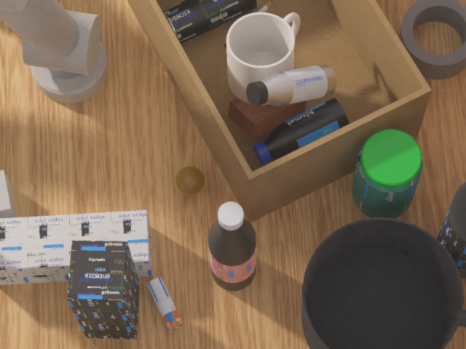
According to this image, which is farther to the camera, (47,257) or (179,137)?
(179,137)

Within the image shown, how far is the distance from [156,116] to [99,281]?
0.35 m

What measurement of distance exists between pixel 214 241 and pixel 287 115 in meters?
0.25

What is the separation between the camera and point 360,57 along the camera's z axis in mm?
1903

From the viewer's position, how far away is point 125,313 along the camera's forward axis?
1645mm

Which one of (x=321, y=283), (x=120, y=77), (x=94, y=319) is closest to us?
(x=94, y=319)

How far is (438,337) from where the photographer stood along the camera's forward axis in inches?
69.28

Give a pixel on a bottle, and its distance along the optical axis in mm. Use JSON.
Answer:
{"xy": [232, 249], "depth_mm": 1642}

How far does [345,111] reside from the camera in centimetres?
187.5

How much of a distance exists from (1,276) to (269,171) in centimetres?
38.4

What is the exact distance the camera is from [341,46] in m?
1.91

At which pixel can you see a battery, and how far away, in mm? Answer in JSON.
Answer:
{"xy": [164, 304], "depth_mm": 1764}

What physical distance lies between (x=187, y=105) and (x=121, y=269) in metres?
0.34

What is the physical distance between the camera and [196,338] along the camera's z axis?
1768 millimetres

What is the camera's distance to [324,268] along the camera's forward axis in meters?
1.79

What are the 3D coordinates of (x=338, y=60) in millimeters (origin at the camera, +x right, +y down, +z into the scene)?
(149, -161, 1903)

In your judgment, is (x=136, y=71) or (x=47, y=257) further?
(x=136, y=71)

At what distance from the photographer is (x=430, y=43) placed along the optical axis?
6.278 feet

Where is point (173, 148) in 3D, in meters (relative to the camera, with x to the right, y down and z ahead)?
(-0.082, -0.036, 1.863)
